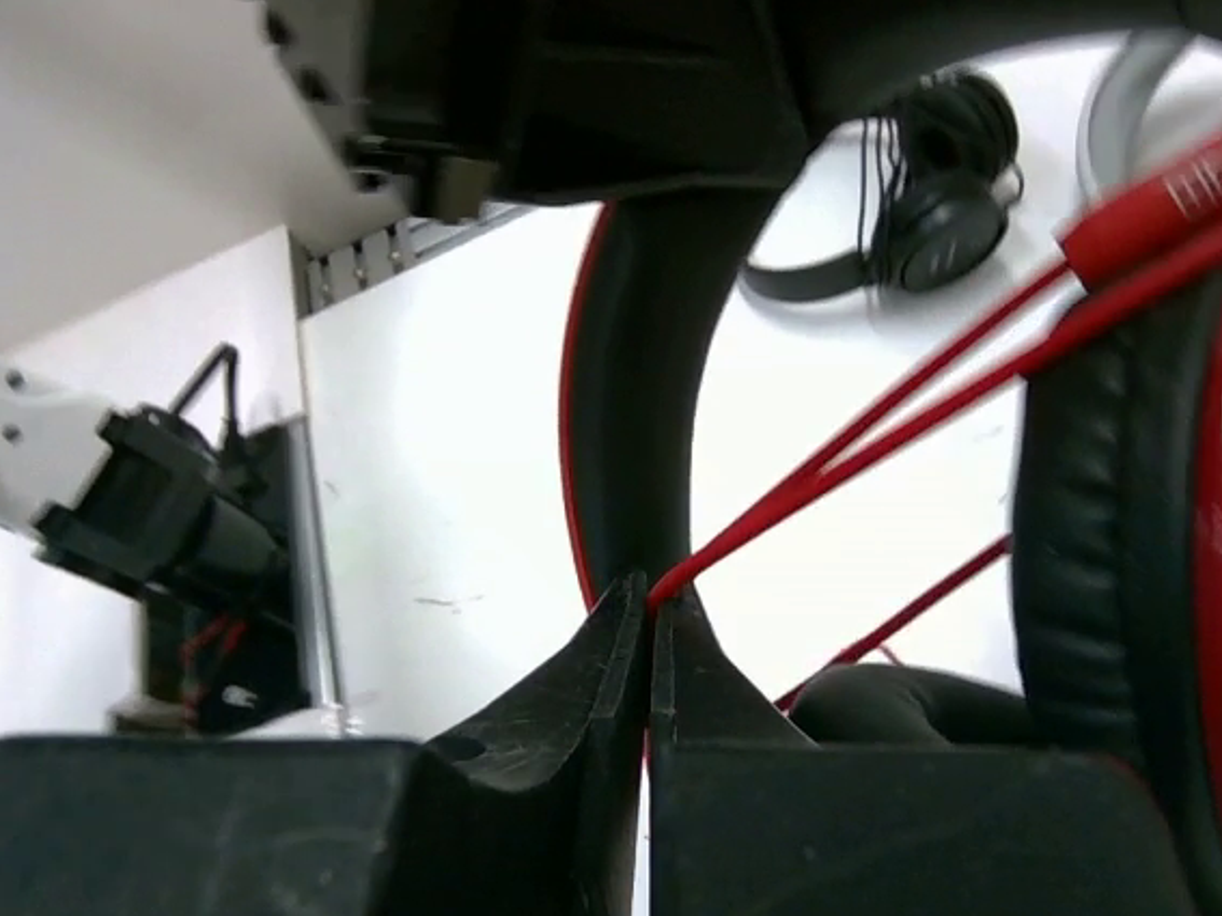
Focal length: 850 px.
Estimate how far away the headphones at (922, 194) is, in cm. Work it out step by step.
True span ≈ 14.0 cm
Edges: (836, 296), (1005, 97)
Apparent span = √((1005 - 836)² + (296 - 97)²) = 261 px
Depth = focal length · true span / apparent span = 850 · 14.0 / 261 = 45.6 cm
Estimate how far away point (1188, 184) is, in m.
0.11
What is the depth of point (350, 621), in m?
0.48
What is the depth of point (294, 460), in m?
0.54
